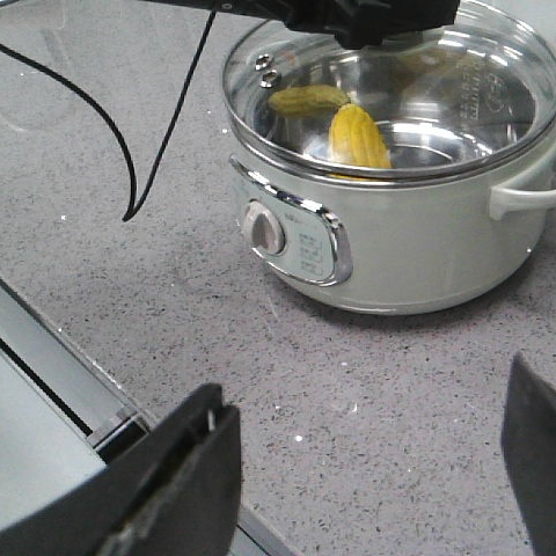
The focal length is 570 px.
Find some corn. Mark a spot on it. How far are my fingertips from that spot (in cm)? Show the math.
Where the fingertips would meet: at (371, 421), depth ≈ 11.7 cm
Corn: at (294, 101), depth ≈ 47.8 cm
Forward = object depth - fingertip depth = 47.8 - 11.7 = 36.1 cm
Right of the fingertips ≈ -5.4 cm
Down from the fingertips ≈ -16.8 cm
Distance = √(forward² + right² + down²) = √(36.1² + (-5.4)² + (-16.8)²) = 40.2 cm
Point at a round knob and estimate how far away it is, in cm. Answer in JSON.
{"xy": [263, 234], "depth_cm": 38.5}
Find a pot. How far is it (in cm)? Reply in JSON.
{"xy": [421, 234], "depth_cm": 35.6}
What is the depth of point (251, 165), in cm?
38.0
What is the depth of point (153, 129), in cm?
65.9
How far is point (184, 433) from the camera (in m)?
0.091
